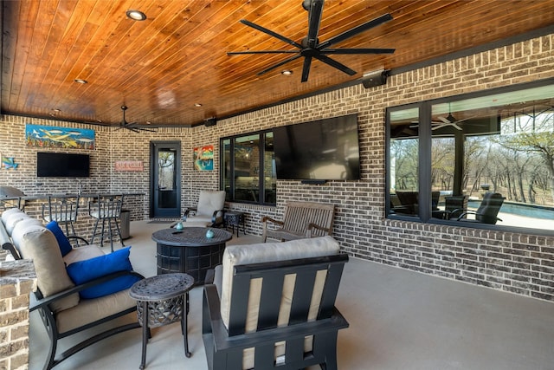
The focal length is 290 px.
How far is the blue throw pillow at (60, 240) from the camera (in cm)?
299.2
